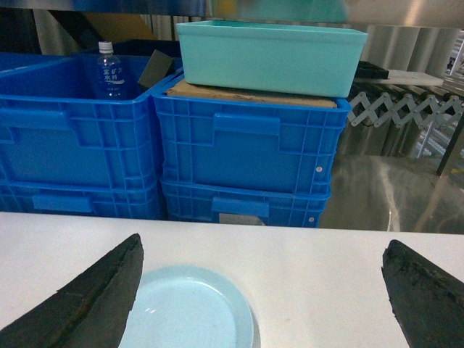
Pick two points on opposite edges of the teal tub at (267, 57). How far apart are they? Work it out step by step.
Physical size ≈ 29.9 cm
Edges: (181, 51), (357, 64)
Size in the image = √((357 - 181)² + (64 - 51)²) = 176 px
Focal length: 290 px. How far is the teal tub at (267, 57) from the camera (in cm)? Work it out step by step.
Depth = focal length · physical size / size in the image = 290 · 29.9 / 176 = 49.3 cm
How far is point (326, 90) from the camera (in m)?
0.49
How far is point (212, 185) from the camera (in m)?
0.53
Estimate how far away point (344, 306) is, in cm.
37.5
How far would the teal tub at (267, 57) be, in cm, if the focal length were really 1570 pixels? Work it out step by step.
Depth = focal length · physical size / size in the image = 1570 · 29.9 / 176 = 266.7 cm
